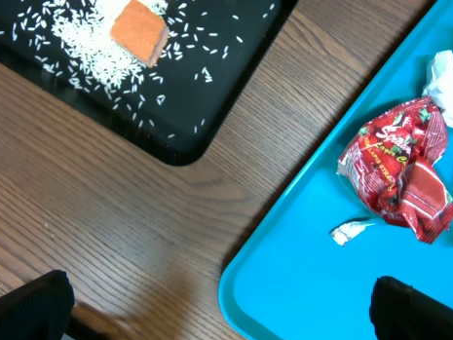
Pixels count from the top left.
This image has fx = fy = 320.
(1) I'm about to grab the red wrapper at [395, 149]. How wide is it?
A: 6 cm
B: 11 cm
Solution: B: 11 cm
